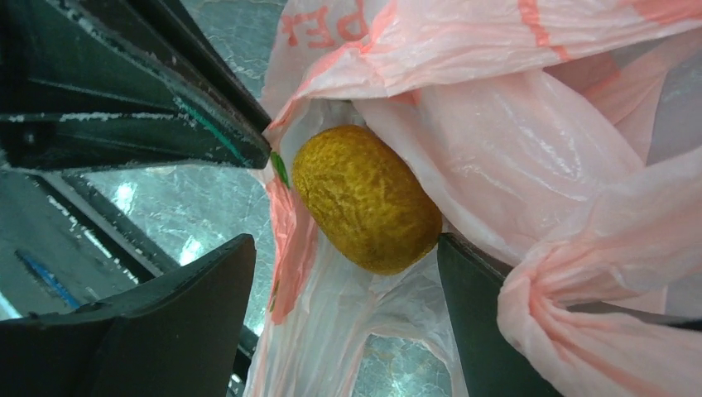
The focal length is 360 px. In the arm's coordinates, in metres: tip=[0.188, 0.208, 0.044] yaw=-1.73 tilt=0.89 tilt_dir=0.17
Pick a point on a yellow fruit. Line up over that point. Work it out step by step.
Yellow fruit: at (373, 211)
Where the gripper would land: (346, 240)
Offset right in the picture ~ 0.018 m
Offset up in the picture ~ 0.014 m
Picture right, in the arm's axes = (cos(yaw), sin(yaw)) = (cos(-1.73), sin(-1.73)) = (-0.159, -0.987)
Picture up, in the arm's axes = (-sin(yaw), cos(yaw)) = (0.987, -0.159)
Move = offset right * picture right + offset up * picture up = 0.018 * (-0.159, -0.987) + 0.014 * (0.987, -0.159) = (0.011, -0.020) m
New position = tip + move = (0.188, 0.208) + (0.011, -0.020) = (0.199, 0.188) m
Length of the move = sqrt(0.011**2 + (-0.020)**2) = 0.023 m
Lined up to begin with (within 0.02 m)? 0.023 >= 0.02, so no
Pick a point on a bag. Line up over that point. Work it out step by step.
Bag: at (505, 88)
Where the gripper would land: (346, 240)
Offset right in the picture ~ 0.059 m
Offset up in the picture ~ 0.053 m
Picture right, in the arm's axes = (cos(yaw), sin(yaw)) = (cos(-1.73), sin(-1.73)) = (-0.159, -0.987)
Picture up, in the arm's axes = (-sin(yaw), cos(yaw)) = (0.987, -0.159)
Move = offset right * picture right + offset up * picture up = 0.059 * (-0.159, -0.987) + 0.053 * (0.987, -0.159) = (0.043, -0.067) m
New position = tip + move = (0.188, 0.208) + (0.043, -0.067) = (0.231, 0.141) m
Length of the move = sqrt(0.043**2 + (-0.067)**2) = 0.080 m
Lined up to begin with (within 0.02 m)? 0.080 >= 0.02, so no
